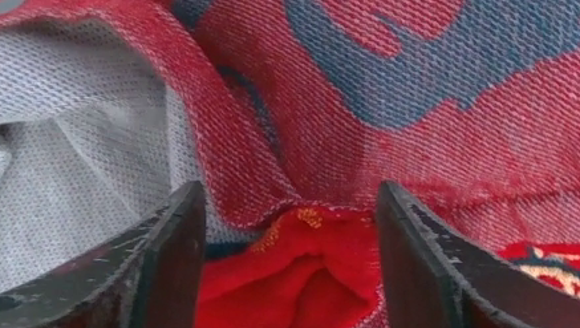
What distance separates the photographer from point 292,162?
0.18 metres

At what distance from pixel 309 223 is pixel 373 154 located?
0.03 meters

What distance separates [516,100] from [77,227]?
0.15 metres

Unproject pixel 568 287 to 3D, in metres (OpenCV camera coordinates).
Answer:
(0.101, 0.044, 0.208)

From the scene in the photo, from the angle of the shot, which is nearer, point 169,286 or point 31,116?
point 169,286

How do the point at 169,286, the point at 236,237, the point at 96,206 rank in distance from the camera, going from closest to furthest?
the point at 169,286 → the point at 236,237 → the point at 96,206

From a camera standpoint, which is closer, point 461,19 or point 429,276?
point 429,276

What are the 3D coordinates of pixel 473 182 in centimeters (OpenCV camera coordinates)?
(5.6, 0.5, 17.4)

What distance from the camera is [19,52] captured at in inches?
6.53

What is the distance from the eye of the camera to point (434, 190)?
0.18 meters

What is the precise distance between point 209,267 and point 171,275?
71 mm

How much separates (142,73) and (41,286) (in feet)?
0.34

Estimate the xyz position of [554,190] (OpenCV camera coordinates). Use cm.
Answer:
(8.2, 0.8, 17.6)

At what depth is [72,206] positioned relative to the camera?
20.6cm

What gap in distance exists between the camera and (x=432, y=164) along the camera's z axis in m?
0.17

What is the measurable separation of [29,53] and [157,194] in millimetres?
60

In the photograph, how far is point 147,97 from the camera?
18.2 centimetres

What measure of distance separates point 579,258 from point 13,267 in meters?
0.20

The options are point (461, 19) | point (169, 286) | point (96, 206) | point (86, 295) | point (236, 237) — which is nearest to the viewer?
point (86, 295)

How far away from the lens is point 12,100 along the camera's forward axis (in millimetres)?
167

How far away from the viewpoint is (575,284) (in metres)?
0.21

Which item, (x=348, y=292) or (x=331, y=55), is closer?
(x=331, y=55)

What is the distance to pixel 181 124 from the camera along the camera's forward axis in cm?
16.5
